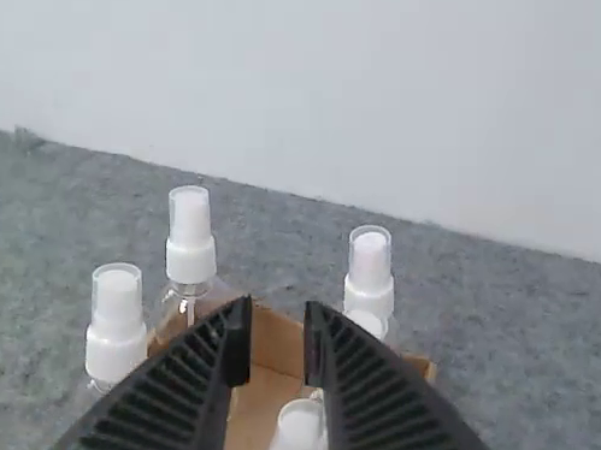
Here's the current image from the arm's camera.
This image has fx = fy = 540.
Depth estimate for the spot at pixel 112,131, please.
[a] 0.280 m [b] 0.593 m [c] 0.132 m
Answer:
b
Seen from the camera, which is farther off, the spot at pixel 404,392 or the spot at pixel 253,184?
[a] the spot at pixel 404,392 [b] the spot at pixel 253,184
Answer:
b
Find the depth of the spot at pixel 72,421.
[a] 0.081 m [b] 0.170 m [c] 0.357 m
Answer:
c
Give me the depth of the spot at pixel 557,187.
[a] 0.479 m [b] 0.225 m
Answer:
a
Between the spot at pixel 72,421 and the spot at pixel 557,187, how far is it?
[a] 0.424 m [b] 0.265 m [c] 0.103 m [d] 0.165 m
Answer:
a
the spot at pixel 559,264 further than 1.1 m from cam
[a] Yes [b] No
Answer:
b
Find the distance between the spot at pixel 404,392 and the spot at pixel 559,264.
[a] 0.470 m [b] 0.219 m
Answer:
a
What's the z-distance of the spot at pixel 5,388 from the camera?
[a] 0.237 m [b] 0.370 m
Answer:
b
